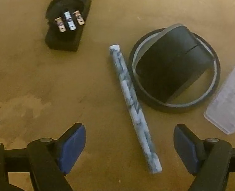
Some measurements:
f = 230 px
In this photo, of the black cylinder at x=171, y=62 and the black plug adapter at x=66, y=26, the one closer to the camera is the black cylinder.
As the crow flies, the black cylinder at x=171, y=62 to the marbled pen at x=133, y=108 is 51 mm.
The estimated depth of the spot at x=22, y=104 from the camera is 210 mm.
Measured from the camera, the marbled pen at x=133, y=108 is 193 mm away.
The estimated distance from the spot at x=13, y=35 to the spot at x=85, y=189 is 174 mm.
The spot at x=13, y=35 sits 234 mm from the camera.
